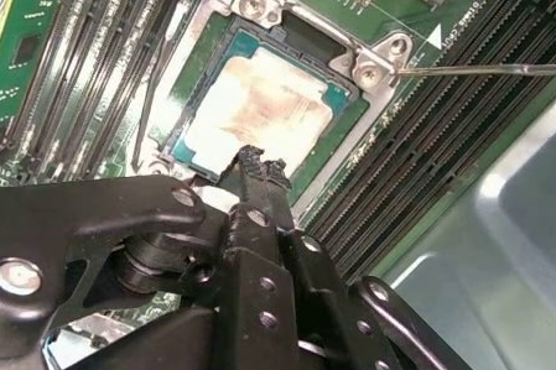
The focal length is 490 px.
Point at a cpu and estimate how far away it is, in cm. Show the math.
Location: (264, 105)
Edges: (206, 92), (308, 153)
Span in the image = √((308 − 206)² + (153 − 92)²) = 119 px
Actual span ≈ 4.4 cm
Distance = focal length × actual span ÷ span in the image = 490 × 4.4 ÷ 119 = 18.1 cm
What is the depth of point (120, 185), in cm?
10.6
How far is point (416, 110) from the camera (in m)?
0.177
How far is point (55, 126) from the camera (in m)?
0.182
